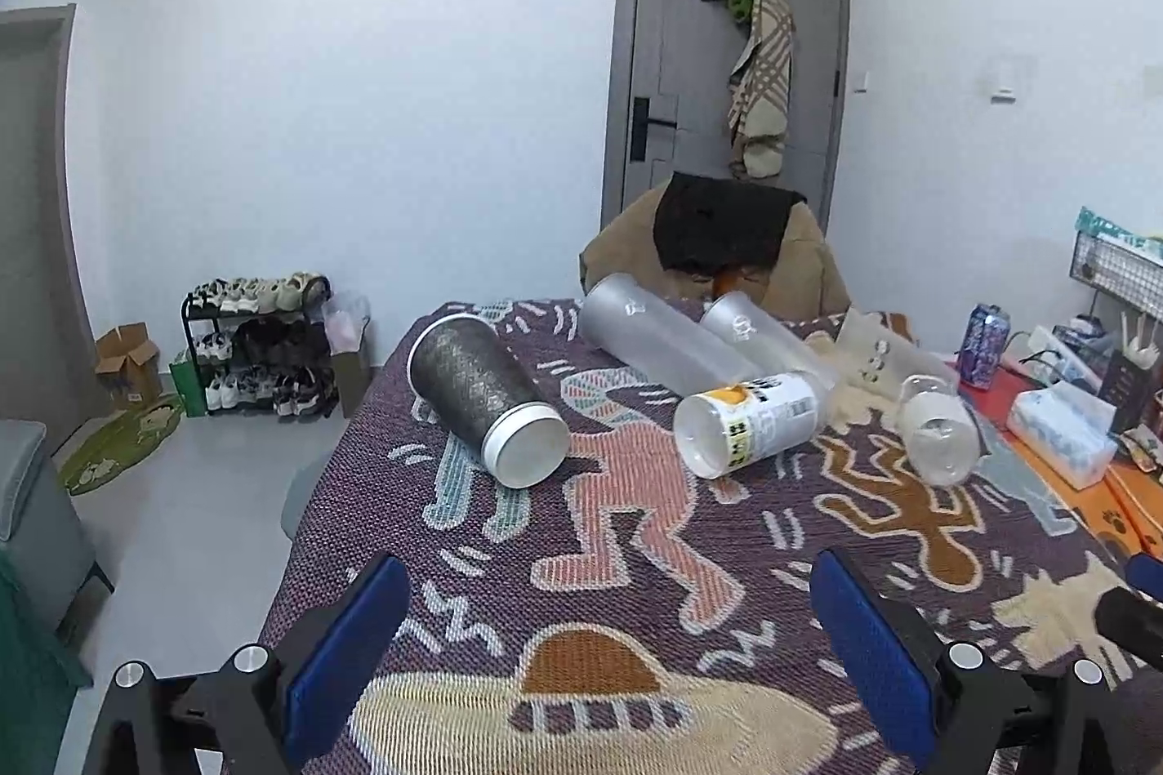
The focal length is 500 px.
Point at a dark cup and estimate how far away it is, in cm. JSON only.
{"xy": [478, 388], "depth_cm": 33.9}
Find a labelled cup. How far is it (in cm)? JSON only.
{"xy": [628, 322], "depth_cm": 48.4}
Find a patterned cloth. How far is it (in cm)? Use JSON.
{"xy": [609, 712], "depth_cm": 20.8}
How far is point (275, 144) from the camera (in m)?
1.342
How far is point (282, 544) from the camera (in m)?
1.168
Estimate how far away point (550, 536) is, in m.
0.312
